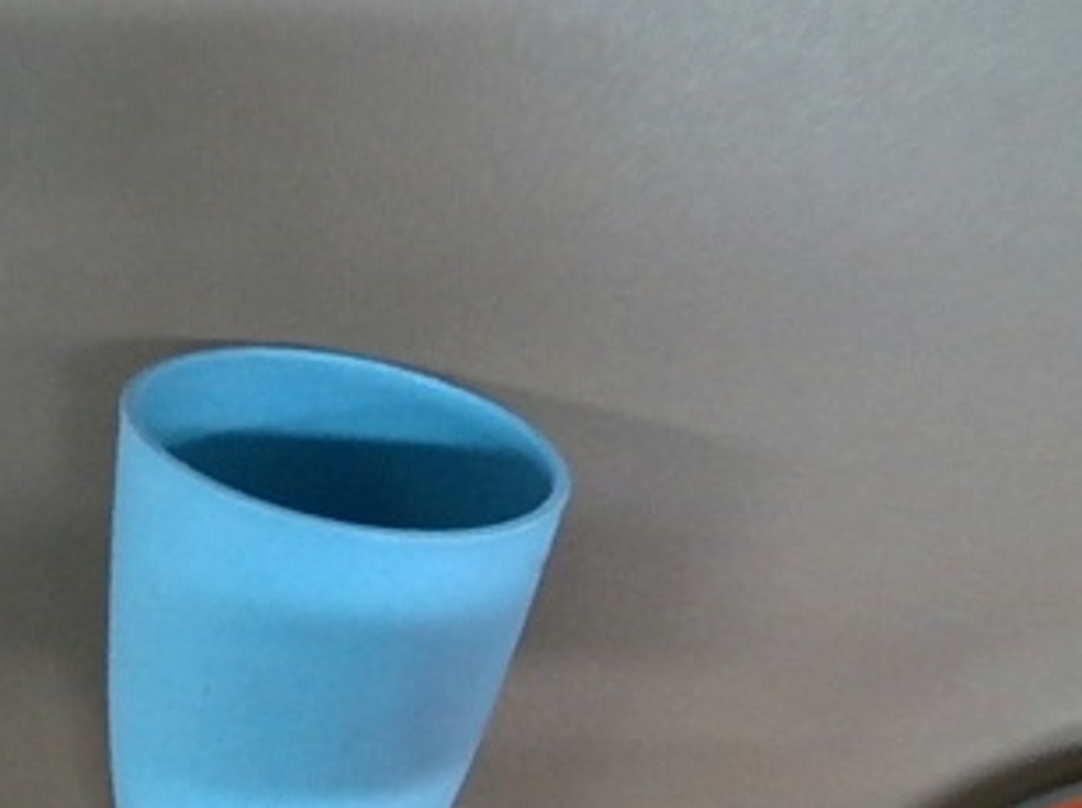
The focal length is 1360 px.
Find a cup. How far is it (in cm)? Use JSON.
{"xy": [344, 599], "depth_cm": 21.2}
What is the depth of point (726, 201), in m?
0.25
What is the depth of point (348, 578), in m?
0.21
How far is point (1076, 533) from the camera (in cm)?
27.1
